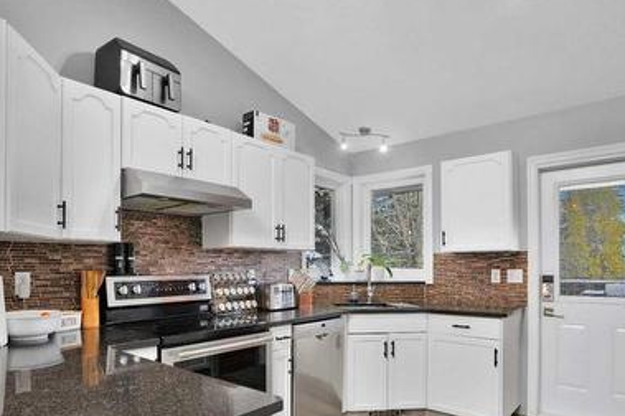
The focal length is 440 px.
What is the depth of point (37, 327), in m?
1.93
